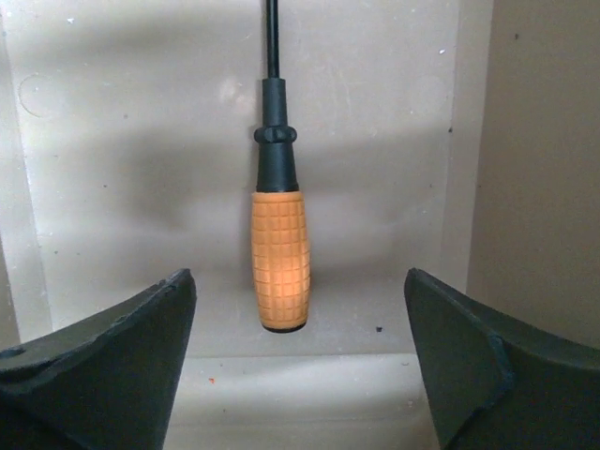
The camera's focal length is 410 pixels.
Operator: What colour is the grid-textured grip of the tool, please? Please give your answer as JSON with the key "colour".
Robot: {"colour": "orange"}
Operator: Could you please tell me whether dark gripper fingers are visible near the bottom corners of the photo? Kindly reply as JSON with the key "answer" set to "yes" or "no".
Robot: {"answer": "yes"}
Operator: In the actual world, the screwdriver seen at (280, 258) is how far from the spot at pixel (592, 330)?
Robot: 0.101 m
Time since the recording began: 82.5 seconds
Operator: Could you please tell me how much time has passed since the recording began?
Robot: 82.5 seconds
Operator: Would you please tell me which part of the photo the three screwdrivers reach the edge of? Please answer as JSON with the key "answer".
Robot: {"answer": "There is only one screwdriver-like tool, not three; its shaft reaches the top edge of the photo."}
